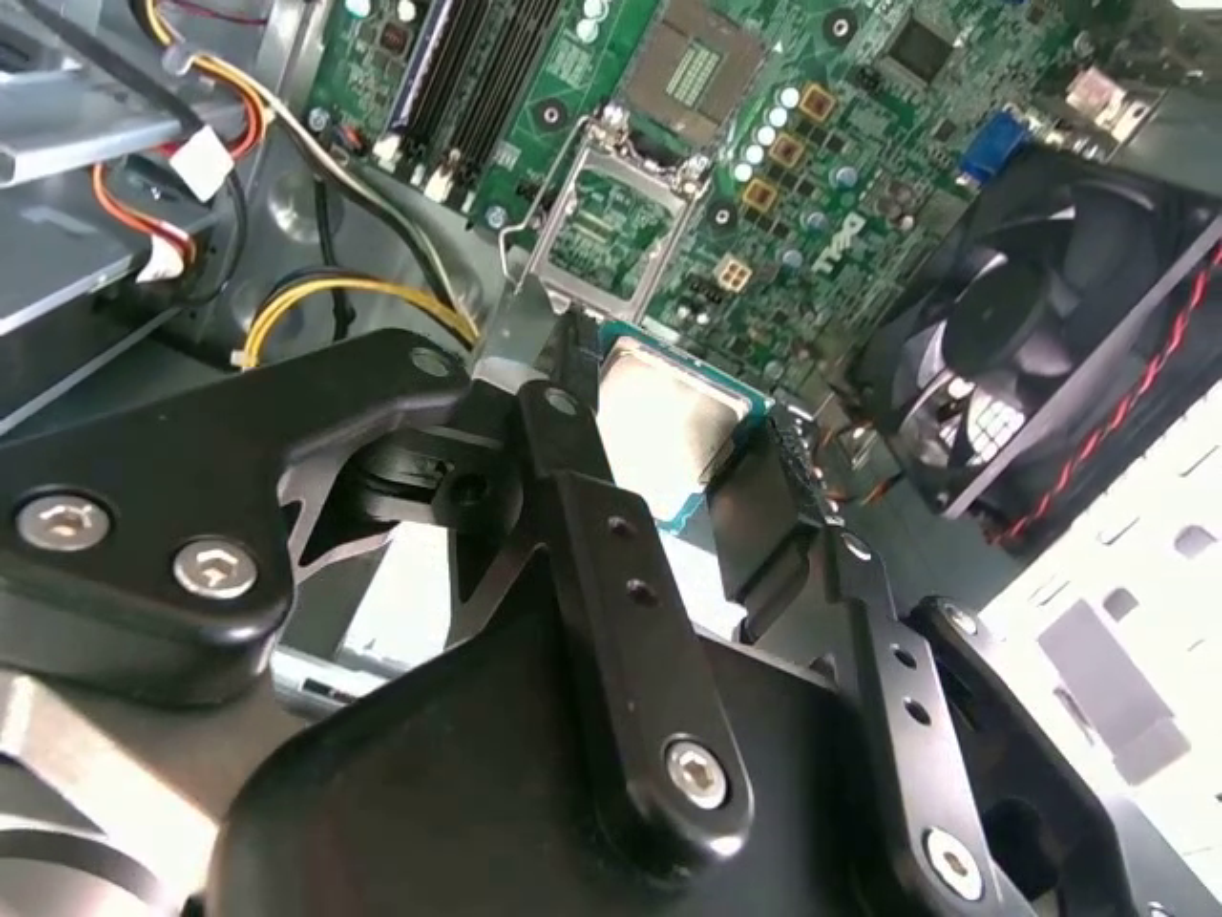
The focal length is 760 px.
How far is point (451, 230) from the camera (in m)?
0.307
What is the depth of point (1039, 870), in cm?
8.7
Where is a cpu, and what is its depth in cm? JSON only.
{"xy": [673, 417], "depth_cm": 14.9}
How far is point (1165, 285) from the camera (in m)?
0.163
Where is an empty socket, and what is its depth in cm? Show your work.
Location: (699, 69)
Opposite edges: (648, 43), (744, 99)
Size in the image = √((744 − 648)² + (99 − 43)²) = 111 px
True size ≈ 3.9 cm
Distance = focal length × true size / size in the image = 760 × 3.9 / 111 = 26.7 cm
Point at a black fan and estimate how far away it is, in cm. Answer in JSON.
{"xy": [1043, 325], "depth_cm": 19.8}
